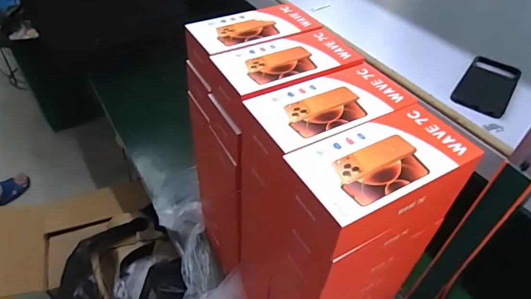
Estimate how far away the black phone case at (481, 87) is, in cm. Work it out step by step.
Edges: (461, 78), (511, 98)
Actual size ≈ 9.1 cm
Apparent size = √((511 - 461)² + (98 - 78)²) = 54 px
Focal length ≈ 370 px
Distance from the camera = focal length × actual size / apparent size = 370 × 9.1 / 54 = 62.4 cm
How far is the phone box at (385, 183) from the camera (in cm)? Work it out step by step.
Edges: (302, 216), (479, 148)
Actual size ≈ 19.1 cm
Apparent size = √((479 - 302)² + (216 - 148)²) = 190 px
Distance from the camera = focal length × actual size / apparent size = 370 × 19.1 / 190 = 37.2 cm
